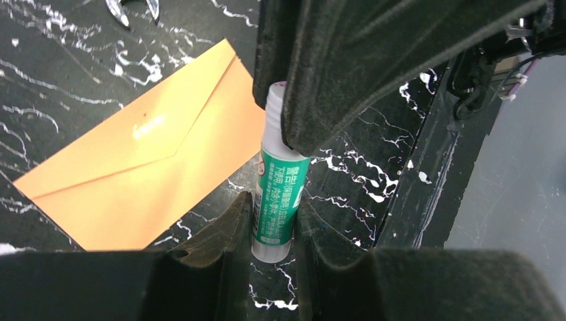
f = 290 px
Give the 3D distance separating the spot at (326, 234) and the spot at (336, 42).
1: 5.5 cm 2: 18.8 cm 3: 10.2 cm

1

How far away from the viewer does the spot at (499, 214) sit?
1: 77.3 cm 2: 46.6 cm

2

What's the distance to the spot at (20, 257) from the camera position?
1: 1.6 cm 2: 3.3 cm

2

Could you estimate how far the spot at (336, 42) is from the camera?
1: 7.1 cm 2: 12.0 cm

1

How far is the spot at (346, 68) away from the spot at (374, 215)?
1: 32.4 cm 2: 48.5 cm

1

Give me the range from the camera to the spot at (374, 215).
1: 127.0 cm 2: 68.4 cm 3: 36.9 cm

3

